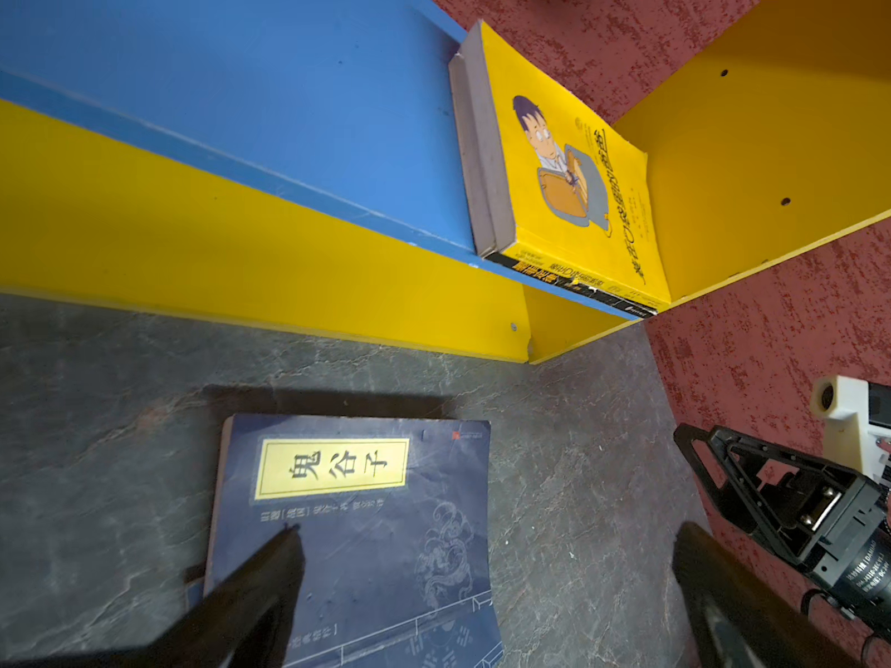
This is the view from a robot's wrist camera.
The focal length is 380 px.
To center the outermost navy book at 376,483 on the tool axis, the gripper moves 7 cm left and 11 cm down.
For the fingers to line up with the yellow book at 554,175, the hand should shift 5 cm right.
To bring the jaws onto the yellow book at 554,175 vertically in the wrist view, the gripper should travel 6 cm up.
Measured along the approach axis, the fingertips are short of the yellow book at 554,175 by 20 cm.
